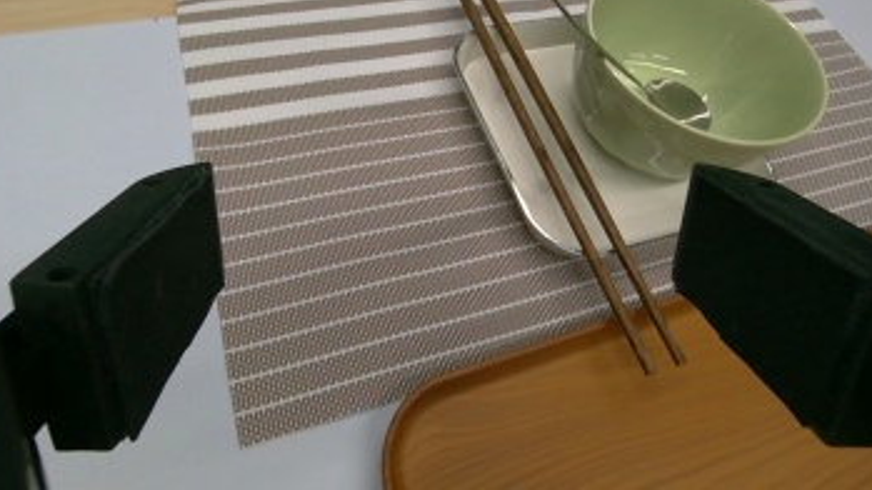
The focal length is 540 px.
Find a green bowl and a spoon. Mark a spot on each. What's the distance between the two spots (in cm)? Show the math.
Green bowl: at (688, 28), depth ~ 31.0 cm
Spoon: at (670, 96), depth ~ 31.0 cm
Difference in the image plane ~ 4.0 cm
Depth difference = 31.0 - 31.0 = 0.0 cm
Straight-line distance = sqrt(difference in the image plane**2 + depth difference**2) = sqrt(4.0**2 + 0.0**2) = 4.0 cm
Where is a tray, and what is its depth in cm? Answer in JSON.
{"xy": [645, 198], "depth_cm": 29.0}
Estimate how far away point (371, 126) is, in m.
0.29
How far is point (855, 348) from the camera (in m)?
0.07
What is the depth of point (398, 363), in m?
0.23
